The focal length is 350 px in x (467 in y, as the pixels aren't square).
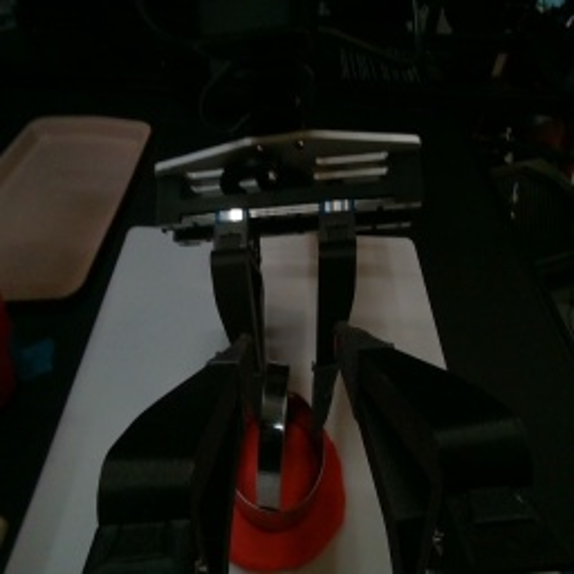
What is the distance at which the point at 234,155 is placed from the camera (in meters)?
0.16

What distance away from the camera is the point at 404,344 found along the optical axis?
0.27 metres

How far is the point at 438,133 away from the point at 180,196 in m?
0.37

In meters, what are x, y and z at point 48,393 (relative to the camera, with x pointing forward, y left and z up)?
(0.235, 0.162, -0.054)

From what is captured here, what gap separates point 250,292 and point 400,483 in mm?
94

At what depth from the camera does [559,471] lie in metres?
0.22

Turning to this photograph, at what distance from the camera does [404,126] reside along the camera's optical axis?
1.440 ft

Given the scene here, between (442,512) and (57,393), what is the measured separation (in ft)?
0.82

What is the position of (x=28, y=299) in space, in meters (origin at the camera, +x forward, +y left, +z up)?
(0.266, 0.199, -0.007)

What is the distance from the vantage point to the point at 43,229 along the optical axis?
0.32m

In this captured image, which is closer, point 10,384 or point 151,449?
point 151,449

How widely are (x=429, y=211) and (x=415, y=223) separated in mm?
23

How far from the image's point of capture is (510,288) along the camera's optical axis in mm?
301

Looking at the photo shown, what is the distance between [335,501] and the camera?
0.20 meters

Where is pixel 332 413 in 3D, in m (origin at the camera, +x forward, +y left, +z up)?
(0.233, -0.031, -0.063)

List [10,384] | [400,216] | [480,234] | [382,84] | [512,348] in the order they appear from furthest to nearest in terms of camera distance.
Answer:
[382,84] → [480,234] → [512,348] → [10,384] → [400,216]

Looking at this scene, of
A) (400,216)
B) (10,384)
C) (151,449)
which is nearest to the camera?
(151,449)

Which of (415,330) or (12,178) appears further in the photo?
(12,178)

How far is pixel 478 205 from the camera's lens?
1.184 feet

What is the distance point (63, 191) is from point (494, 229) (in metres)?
0.43

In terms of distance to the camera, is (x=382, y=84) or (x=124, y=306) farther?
(x=382, y=84)

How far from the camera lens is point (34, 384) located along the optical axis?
23.7 cm

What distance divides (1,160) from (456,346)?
452 millimetres
